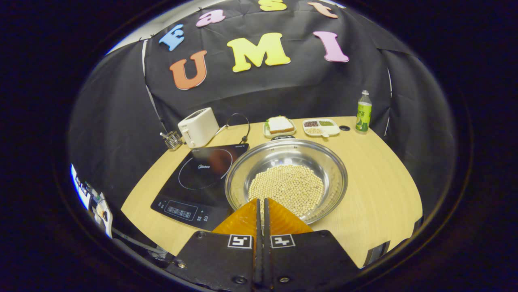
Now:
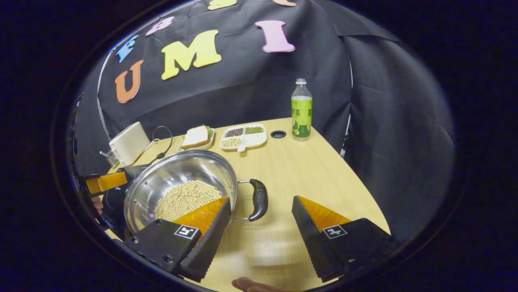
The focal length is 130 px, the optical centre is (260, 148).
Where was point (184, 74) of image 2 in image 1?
[256, 69]
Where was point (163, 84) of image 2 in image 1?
[233, 76]
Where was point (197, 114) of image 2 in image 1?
[269, 106]
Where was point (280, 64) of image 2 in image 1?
[337, 71]
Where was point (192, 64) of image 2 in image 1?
[264, 62]
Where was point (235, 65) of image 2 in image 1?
[303, 68]
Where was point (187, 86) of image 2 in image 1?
[259, 81]
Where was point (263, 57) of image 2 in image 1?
[325, 64]
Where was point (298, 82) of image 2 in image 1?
[363, 92]
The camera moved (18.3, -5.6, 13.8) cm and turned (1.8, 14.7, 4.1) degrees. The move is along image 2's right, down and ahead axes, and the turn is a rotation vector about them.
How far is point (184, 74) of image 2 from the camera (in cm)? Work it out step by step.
Same point in image 1: (256, 69)
Lens distortion: too large to triangulate
Depth by eye: about 50.3 cm
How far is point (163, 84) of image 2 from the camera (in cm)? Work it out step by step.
Same point in image 1: (233, 76)
Lens distortion: too large to triangulate
Depth by eye: about 49.8 cm
